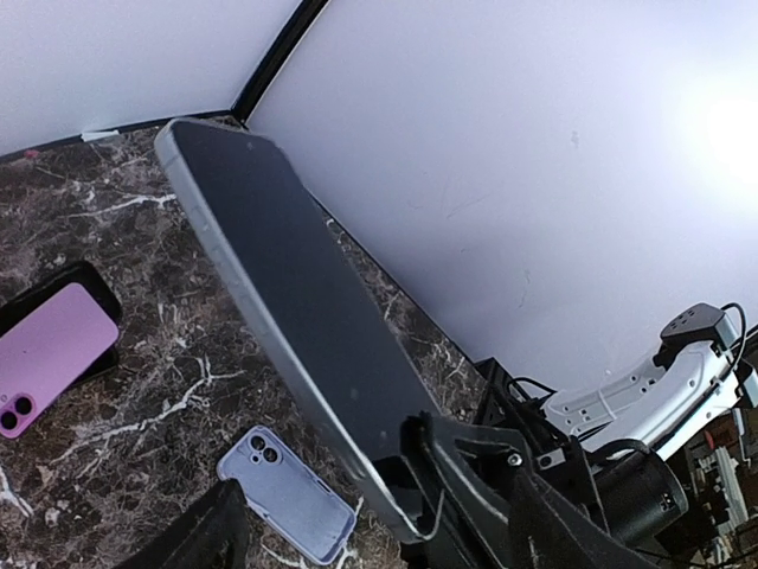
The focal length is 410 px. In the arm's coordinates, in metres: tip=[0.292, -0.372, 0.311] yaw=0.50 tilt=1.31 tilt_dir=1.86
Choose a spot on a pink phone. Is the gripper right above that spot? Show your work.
Pink phone: pixel (56, 343)
Going straight down, the gripper lands at: (369, 505)
Gap right in the picture ≈ -0.142 m
Gap up in the picture ≈ 0.134 m
Picture right, in the arm's axes = (cos(yaw), sin(yaw)) = (cos(0.50), sin(0.50)) = (0.878, 0.479)
Picture up, in the arm's axes = (-sin(yaw), cos(yaw)) = (-0.479, 0.878)
Move = gap right * picture right + gap up * picture up = -0.142 * (0.878, 0.479) + 0.134 * (-0.479, 0.878) = (-0.189, 0.050) m
Goal = tip + move = (0.292, -0.372) + (-0.189, 0.050) = (0.103, -0.322) m
Distance to move = sqrt((-0.189)^2 + 0.050^2) = 0.196 m
Lined up (within 0.02 m)? 0.196 >= 0.02, so no
